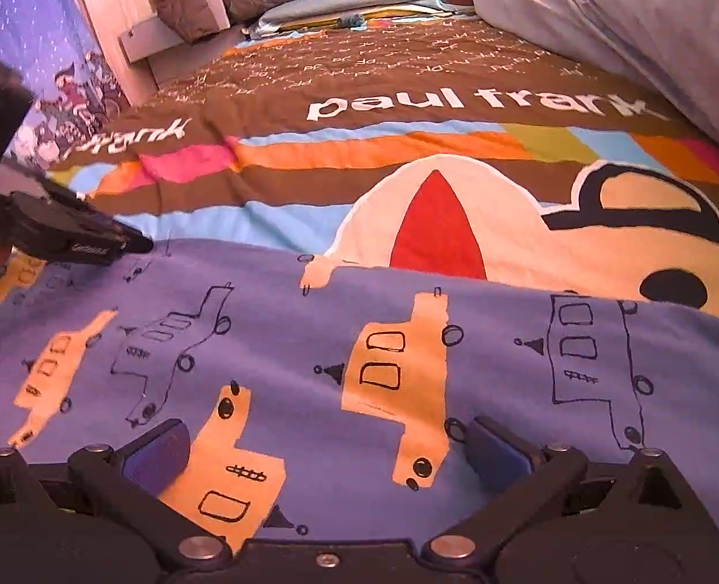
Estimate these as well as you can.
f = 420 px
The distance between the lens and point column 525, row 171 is 28.9 centimetres.
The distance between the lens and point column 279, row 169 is 35.3 centimetres.
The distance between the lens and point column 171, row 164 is 42.2 centimetres.
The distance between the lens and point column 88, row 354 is 19.2 centimetres.
